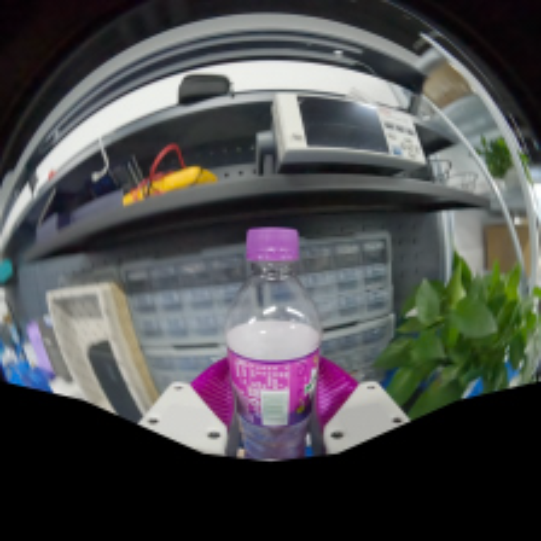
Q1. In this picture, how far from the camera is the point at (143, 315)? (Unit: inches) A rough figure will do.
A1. 14 inches

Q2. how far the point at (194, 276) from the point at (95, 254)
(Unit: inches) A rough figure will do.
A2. 18 inches

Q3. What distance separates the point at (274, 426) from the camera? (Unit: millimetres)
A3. 101 millimetres

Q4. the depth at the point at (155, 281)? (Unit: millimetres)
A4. 361 millimetres

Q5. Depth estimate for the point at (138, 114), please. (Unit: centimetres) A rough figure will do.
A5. 33 centimetres

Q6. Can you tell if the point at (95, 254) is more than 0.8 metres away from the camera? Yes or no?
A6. no

